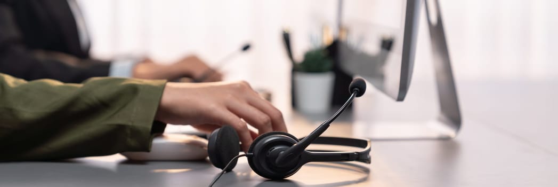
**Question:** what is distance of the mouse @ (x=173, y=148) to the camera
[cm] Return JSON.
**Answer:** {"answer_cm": 114}

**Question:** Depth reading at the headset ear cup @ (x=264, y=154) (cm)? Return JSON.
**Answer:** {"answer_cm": 103}

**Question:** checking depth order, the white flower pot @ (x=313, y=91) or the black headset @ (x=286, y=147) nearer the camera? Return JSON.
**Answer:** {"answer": "black headset"}

